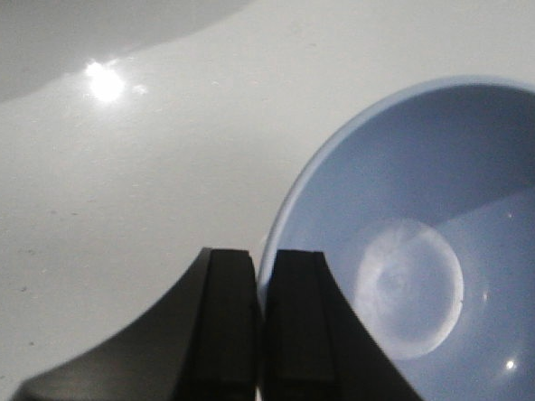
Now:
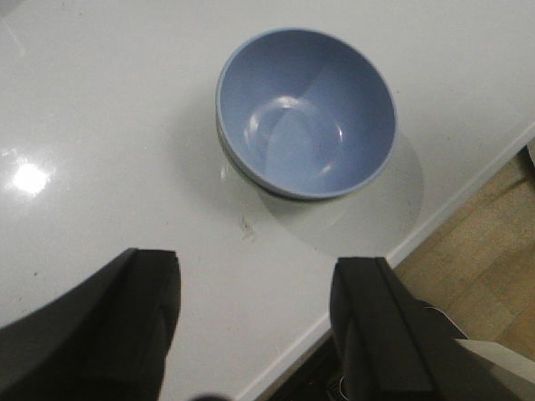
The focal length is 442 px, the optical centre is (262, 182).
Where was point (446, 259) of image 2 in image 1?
hidden
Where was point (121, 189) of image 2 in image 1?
hidden
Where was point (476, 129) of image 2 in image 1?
out of view
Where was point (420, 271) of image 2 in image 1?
hidden
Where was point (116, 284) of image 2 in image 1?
on the gripper
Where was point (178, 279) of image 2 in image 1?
on the gripper
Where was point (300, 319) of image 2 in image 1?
out of view
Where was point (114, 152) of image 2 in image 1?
hidden
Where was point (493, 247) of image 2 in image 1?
out of view
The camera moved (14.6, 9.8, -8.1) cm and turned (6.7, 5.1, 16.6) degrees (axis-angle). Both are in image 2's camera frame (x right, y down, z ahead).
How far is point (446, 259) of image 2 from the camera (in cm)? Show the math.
Same point in image 1: hidden, so can't triangulate
Depth ≈ 112.4 cm
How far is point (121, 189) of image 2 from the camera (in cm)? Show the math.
Same point in image 1: hidden, so can't triangulate
Depth ≈ 35.9 cm
